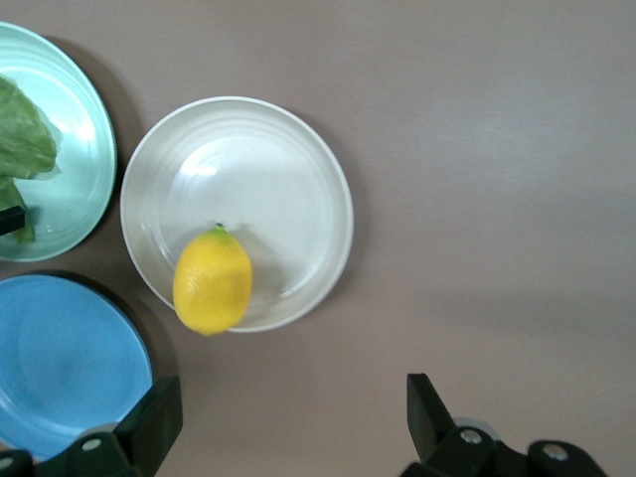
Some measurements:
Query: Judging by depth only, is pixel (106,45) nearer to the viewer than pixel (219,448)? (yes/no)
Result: Yes
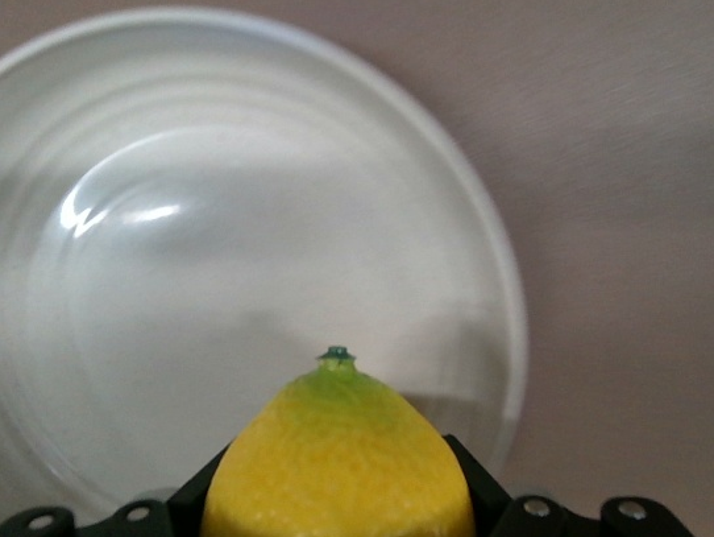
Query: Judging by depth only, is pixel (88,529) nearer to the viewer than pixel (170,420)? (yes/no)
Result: Yes
